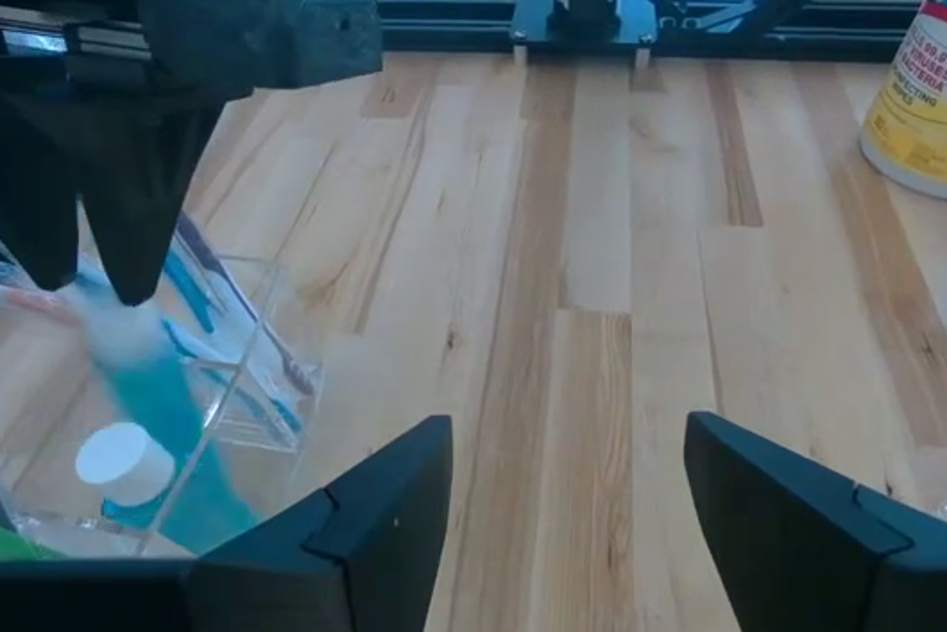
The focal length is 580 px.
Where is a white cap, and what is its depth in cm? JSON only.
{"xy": [122, 464], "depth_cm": 19.4}
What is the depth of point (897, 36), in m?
0.490
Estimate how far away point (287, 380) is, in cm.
30.3
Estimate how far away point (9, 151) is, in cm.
17.1
